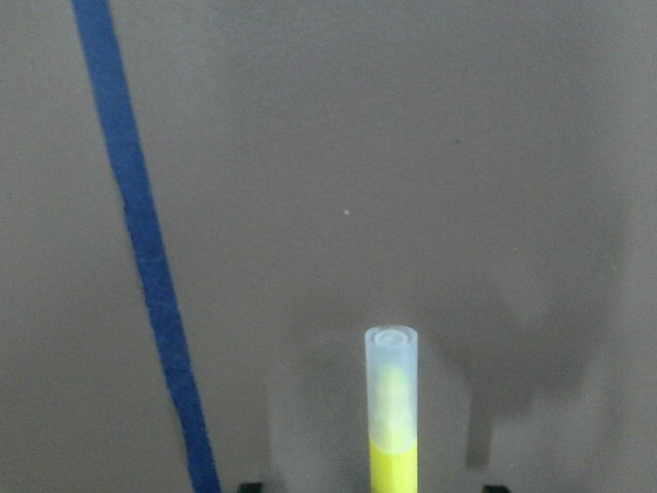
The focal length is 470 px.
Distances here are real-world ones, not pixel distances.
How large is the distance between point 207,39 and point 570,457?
0.173m

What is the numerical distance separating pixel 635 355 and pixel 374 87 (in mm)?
116

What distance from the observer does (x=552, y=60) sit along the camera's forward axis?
12.5 centimetres

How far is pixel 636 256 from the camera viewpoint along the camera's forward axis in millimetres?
139

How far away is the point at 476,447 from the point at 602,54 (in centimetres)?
12.5

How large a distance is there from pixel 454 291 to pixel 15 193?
0.133 meters

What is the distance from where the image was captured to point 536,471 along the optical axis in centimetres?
16.2

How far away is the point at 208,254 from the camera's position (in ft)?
0.466

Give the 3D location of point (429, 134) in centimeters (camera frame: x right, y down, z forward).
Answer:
(2.7, -3.1, 13.1)

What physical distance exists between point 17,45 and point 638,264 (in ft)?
0.607

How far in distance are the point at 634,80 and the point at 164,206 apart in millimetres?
134

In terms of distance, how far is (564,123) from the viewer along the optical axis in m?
0.129

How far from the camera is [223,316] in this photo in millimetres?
148

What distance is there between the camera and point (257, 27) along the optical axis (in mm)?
124

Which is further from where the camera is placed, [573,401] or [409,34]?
[573,401]

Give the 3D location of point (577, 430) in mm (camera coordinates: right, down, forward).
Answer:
(82, 62, 157)

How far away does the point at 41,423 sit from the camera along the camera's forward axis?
0.528 feet

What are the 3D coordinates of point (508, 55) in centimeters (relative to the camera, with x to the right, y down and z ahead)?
(4.7, -5.0, 12.5)

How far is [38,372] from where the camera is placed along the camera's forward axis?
155mm

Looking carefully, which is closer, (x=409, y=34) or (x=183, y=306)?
(x=409, y=34)

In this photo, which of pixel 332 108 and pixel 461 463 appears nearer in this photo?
pixel 332 108
